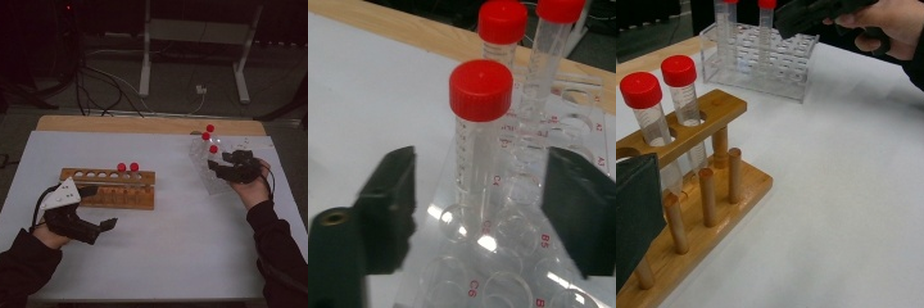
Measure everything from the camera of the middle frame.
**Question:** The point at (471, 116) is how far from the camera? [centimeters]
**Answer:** The camera is 9.0 centimeters from the point at (471, 116).

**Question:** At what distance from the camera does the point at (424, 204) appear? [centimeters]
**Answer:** Roughly 20.3 centimeters from the viewpoint.

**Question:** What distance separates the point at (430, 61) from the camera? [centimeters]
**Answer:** Close to 31.4 centimeters.

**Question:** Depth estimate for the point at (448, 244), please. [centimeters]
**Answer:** Its depth is about 18.3 centimeters.

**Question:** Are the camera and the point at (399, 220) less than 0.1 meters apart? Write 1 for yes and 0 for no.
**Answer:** 1

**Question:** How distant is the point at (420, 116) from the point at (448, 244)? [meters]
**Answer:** The distance is about 0.126 meters.

